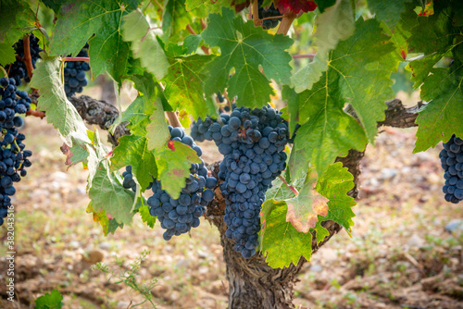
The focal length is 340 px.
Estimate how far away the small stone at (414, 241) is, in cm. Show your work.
Edges: (410, 237), (421, 246)
Physical span ≈ 13.9 cm
Apparent span = √((421 − 410)² + (246 − 237)²) = 14 px
Depth = focal length × physical span / apparent span = 340 × 13.9 / 14 = 337.6 cm
